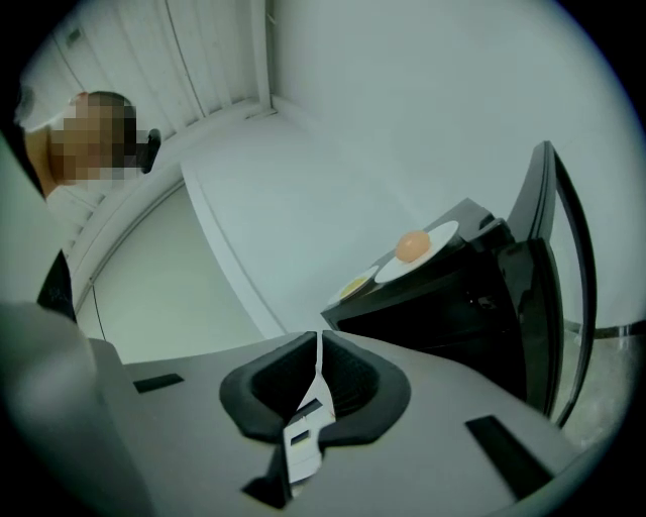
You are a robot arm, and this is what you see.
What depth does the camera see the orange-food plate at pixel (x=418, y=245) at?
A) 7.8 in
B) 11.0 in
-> A)
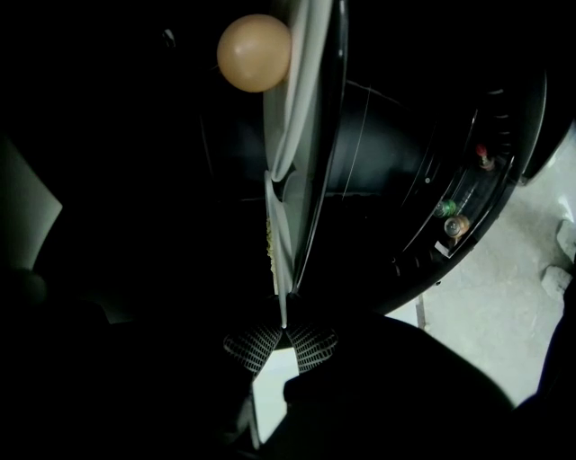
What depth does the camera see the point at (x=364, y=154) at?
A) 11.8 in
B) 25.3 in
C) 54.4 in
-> A)
